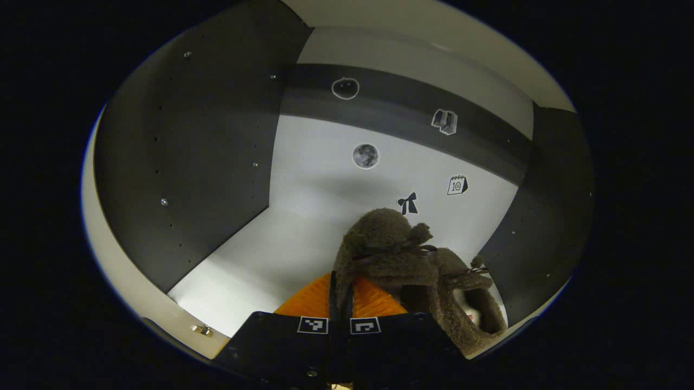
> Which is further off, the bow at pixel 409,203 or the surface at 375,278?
the bow at pixel 409,203
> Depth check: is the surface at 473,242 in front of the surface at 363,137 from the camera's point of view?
no
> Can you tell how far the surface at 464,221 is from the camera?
about 283mm
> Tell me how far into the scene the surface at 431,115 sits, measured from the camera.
about 209mm
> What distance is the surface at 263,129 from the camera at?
about 232mm
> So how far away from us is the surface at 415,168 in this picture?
about 255mm
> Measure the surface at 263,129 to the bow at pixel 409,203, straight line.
about 279mm
